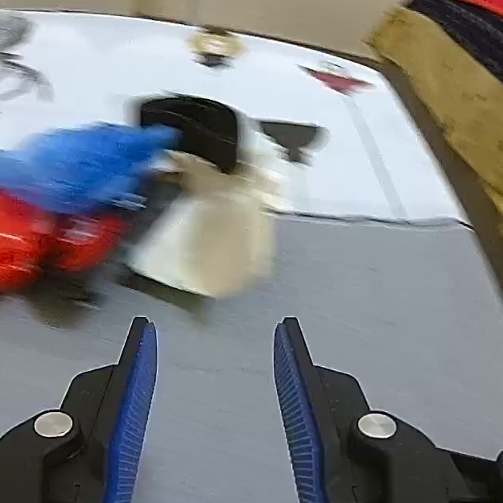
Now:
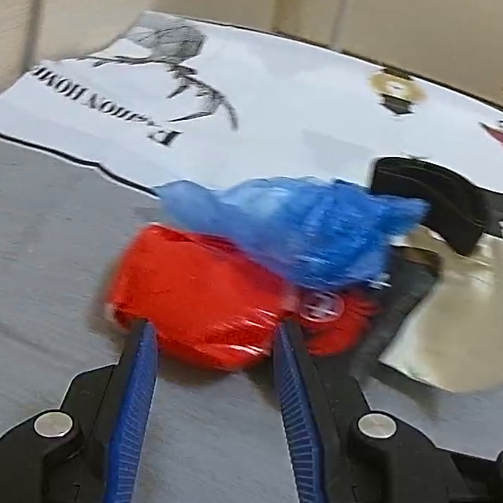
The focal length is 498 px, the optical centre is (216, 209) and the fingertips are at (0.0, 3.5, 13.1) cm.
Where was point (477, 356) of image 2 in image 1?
[231, 260]
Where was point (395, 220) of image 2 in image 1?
[146, 148]
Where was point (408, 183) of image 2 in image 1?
[166, 116]
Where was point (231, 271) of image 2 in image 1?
out of view
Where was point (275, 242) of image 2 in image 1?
[33, 179]
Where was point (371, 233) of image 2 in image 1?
[118, 161]
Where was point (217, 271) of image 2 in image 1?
out of view
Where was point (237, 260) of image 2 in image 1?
[2, 198]
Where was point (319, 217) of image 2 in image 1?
[68, 152]
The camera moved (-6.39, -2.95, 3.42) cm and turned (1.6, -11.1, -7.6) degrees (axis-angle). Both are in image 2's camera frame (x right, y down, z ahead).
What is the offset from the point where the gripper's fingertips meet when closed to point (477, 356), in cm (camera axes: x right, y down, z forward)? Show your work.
Same point in image 1: (231, 260)
Lens distortion: too large to triangulate
Estimated depth ~ 18.2 cm
Right of the camera ~ 11.0 cm
Down from the camera ~ 6.2 cm
From the fingertips = (right, down, depth) - fingertips = (11.0, 6.2, 18.2) - (0.0, 3.5, 13.1) = (11.0, 2.7, 5.1) cm
Would closing now pinch that exact spot? no
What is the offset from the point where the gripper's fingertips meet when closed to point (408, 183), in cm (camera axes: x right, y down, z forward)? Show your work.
Same point in image 1: (166, 116)
Lens distortion: too large to triangulate
Estimated depth ~ 23.0 cm
Right of the camera ~ 9.4 cm
Down from the camera ~ -1.3 cm
From the fingertips = (right, down, depth) - fingertips = (9.4, -1.3, 23.0) - (0.0, 3.5, 13.1) = (9.4, -4.8, 9.9) cm
Would closing now pinch that exact spot? no
